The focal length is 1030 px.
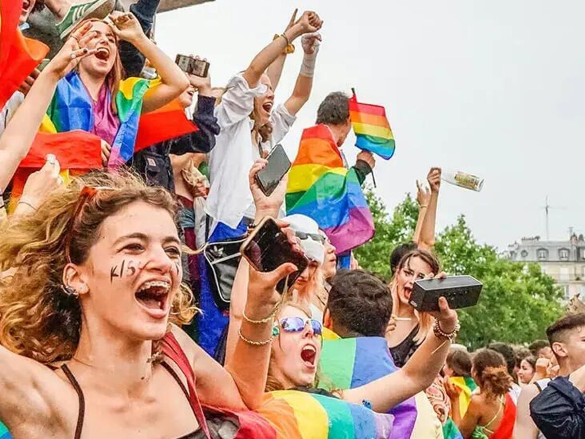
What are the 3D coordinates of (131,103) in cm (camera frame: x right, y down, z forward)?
(-82, -59, 521)

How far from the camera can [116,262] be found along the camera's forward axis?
2.60m

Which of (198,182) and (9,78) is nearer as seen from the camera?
(9,78)

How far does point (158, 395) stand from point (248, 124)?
3.89 m

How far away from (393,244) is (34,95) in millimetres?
37989

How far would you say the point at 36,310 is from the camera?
2.67 meters

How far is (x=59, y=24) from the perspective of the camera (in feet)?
17.1

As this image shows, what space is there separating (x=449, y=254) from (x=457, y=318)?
45.8m

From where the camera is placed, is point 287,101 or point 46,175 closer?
point 46,175

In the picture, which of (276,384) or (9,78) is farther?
(276,384)

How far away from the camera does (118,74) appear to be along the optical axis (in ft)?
17.0

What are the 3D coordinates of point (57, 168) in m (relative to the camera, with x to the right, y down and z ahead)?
(-0.79, -0.17, 3.42)

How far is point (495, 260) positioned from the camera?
2083 inches

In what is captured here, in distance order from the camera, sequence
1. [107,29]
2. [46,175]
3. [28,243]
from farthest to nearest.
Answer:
[107,29] > [46,175] > [28,243]

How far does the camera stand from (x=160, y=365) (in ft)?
9.00

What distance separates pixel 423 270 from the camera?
578 centimetres

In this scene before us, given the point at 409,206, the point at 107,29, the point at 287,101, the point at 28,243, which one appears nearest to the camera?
the point at 28,243

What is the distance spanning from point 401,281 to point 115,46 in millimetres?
2025

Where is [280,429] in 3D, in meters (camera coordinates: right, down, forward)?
(-0.03, 0.60, 3.00)

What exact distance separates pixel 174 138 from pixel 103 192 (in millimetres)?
2913

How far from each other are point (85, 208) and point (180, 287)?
458 millimetres

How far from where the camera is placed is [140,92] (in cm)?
526

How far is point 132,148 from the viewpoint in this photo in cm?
521
